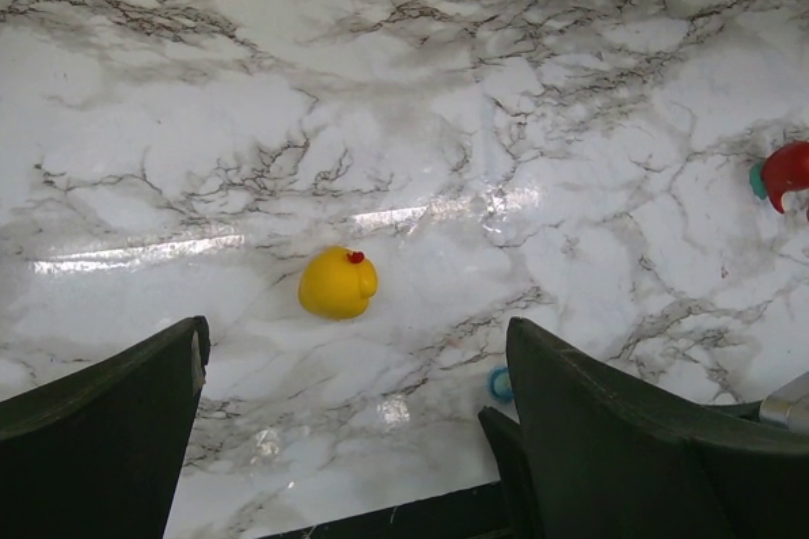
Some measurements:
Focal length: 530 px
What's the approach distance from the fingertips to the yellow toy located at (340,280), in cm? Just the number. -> 8.4
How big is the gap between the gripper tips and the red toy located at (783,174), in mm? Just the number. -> 379
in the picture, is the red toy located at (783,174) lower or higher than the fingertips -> higher
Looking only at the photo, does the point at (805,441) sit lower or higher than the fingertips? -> lower
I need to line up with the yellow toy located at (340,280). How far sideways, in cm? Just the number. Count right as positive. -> -1.3
